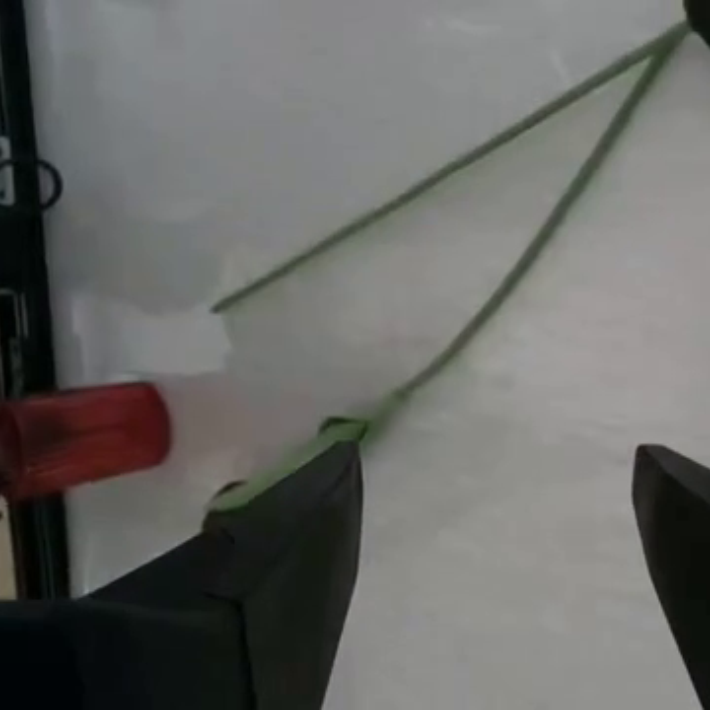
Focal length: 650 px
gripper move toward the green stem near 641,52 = right by 6 cm / up by 8 cm / forward by 15 cm
